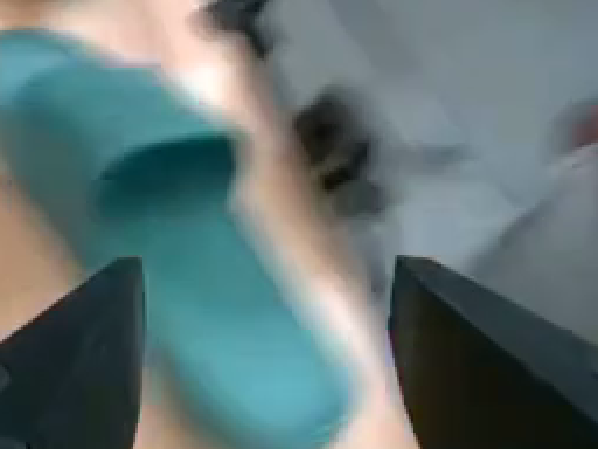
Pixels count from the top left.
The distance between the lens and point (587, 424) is 2.6 inches.
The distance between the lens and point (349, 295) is 17.6 inches.
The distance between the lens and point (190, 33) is 21.2 inches.
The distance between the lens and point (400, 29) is 112.0 inches.
